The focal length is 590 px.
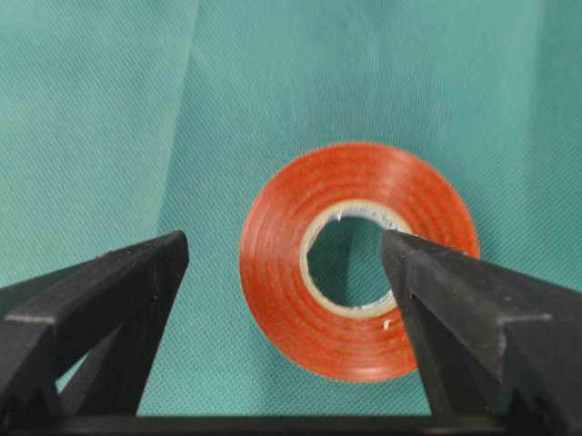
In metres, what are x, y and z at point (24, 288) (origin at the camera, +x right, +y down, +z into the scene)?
(-0.046, 0.011, 0.104)

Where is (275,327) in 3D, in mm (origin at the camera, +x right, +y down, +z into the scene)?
(-4, 31, 178)

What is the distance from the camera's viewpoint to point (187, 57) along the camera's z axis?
209mm

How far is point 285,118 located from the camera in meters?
0.205

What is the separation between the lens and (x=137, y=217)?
201 mm

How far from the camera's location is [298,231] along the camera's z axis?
182 millimetres

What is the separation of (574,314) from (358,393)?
11.5 centimetres

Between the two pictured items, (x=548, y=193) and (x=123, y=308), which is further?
(x=548, y=193)

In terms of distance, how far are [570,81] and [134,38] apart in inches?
6.07

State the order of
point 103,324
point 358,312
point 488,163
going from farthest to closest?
point 488,163 → point 358,312 → point 103,324

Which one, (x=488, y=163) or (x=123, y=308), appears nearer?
(x=123, y=308)

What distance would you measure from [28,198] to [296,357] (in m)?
0.107

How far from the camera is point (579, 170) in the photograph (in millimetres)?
202

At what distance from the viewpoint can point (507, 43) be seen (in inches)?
8.20

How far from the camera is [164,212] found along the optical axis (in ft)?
0.660

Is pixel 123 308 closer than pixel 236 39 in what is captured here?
Yes

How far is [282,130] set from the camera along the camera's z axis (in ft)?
0.672

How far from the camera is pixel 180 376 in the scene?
194 millimetres

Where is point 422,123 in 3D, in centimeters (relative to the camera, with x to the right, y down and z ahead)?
(4.7, -3.6, 20.5)

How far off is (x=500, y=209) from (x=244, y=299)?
0.092m

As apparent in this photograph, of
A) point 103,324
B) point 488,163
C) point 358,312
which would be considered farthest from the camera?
point 488,163

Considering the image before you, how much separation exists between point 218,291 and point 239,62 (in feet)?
0.264

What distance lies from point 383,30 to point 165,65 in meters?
0.078
